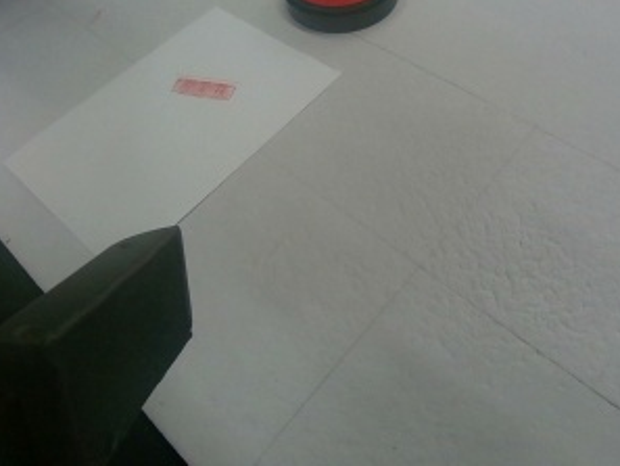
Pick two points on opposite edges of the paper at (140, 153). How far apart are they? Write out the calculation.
Actual size: about 14.6 cm
Opposite edges: (56, 215), (289, 46)
Apparent size = sqrt((289 - 56)^2 + (215 - 46)^2) = 288 px
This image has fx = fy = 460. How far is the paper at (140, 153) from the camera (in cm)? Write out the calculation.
Depth = focal length * actual size / apparent size = 460 * 14.6 / 288 = 23.3 cm
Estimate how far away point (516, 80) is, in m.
0.23
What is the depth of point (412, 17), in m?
0.26
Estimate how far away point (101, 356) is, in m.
0.07
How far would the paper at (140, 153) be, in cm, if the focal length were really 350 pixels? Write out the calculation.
Depth = focal length * actual size / apparent size = 350 * 14.6 / 288 = 17.7 cm
